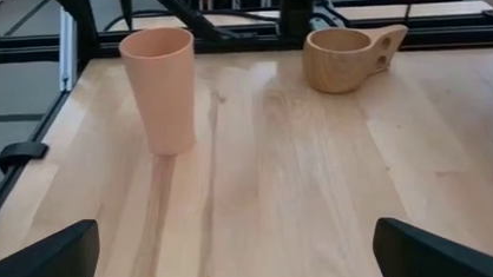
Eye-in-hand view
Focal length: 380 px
- the tan mug @ (347, 54) relative offset (hand frame): right by 17.9cm, up by 2.3cm, forward by 41.2cm
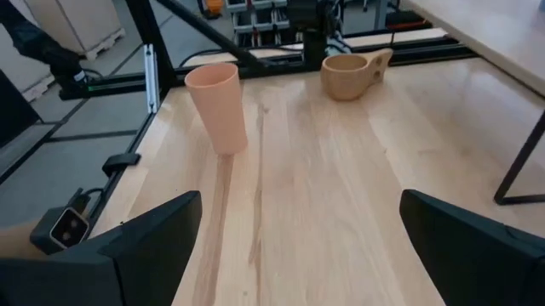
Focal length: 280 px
- the tan mug @ (351, 71) relative offset (hand frame): right by 12.8cm, up by 2.2cm, forward by 42.0cm
